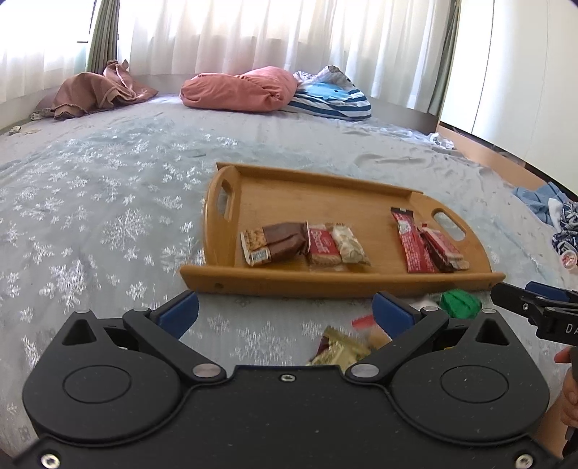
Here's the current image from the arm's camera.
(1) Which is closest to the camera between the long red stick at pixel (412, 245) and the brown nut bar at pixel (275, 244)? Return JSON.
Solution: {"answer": "brown nut bar"}
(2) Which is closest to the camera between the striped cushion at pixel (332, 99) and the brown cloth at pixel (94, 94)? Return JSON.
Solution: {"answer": "brown cloth"}
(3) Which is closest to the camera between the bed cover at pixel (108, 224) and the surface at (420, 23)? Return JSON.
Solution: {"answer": "bed cover at pixel (108, 224)"}
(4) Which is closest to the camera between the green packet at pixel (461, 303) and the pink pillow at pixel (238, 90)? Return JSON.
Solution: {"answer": "green packet"}
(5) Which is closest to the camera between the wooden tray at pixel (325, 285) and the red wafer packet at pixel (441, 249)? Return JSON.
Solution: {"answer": "wooden tray"}
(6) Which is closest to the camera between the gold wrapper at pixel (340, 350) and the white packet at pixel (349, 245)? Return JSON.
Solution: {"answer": "gold wrapper"}
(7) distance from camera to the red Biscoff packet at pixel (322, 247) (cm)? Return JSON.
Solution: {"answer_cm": 27.7}
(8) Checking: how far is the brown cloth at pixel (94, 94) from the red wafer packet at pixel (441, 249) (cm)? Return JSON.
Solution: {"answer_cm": 135.5}
